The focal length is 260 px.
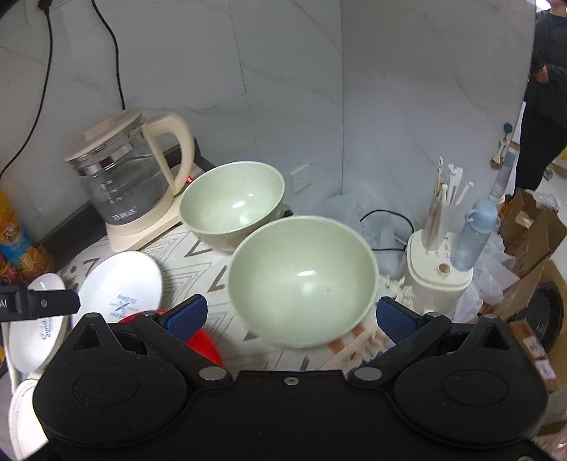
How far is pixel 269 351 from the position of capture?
10.55 inches

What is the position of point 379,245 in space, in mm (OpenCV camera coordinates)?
(323, 45, 931)

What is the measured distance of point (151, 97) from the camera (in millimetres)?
427

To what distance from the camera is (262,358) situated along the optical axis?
0.263m

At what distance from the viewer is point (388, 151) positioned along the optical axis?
2.676 feet

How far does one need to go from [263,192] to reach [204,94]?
1.038 ft

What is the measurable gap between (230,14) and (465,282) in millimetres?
836

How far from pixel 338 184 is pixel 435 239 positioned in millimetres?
558

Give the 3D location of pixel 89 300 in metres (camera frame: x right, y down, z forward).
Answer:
(-0.303, 0.100, 0.303)

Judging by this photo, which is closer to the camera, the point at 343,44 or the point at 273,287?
the point at 273,287

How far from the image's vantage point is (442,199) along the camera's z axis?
0.500 m

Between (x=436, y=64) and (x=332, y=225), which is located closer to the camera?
(x=332, y=225)

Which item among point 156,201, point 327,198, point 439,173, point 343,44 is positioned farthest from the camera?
point 327,198

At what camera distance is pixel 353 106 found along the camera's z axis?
2.661 feet

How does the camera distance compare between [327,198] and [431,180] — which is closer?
[431,180]

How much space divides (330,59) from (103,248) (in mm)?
784

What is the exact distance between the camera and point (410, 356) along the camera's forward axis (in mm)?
62

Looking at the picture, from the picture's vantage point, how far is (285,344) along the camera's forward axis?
8.12 inches

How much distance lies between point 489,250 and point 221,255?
87.3cm

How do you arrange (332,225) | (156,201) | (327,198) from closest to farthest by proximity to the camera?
(332,225)
(156,201)
(327,198)

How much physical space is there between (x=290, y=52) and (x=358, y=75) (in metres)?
0.253

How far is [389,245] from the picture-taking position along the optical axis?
3.040ft

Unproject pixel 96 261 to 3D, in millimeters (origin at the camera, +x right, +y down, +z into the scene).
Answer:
(-344, 49, 372)
